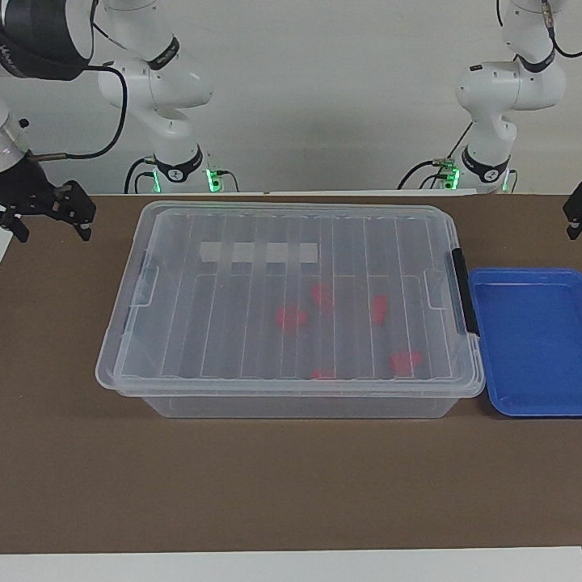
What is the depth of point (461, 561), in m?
0.775
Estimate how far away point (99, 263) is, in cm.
110.4
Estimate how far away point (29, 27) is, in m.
0.509
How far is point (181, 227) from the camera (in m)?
0.936
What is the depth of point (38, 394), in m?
0.922
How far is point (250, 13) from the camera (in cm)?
148.6
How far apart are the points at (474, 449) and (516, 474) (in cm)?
7.9
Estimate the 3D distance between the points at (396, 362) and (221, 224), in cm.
42.2
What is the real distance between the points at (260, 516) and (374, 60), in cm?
140.9
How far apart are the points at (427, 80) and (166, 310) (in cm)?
128.6
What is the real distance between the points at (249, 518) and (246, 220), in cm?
52.7
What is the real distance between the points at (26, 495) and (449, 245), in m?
0.845
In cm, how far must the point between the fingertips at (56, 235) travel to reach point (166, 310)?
19.9
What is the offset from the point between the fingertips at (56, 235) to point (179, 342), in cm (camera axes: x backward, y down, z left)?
-5.0, 16.4, -16.9
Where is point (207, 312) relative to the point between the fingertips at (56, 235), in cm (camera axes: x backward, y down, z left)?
-8.6, 11.8, -20.3
